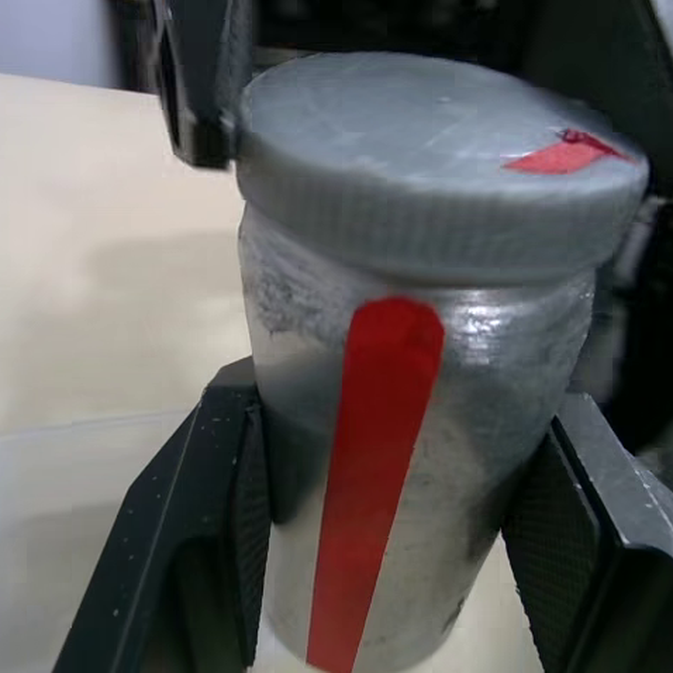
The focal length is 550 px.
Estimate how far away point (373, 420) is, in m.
0.060
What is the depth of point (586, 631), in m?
0.061
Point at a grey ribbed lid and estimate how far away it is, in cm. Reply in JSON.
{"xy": [424, 123], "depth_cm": 6.1}
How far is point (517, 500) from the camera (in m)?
0.078
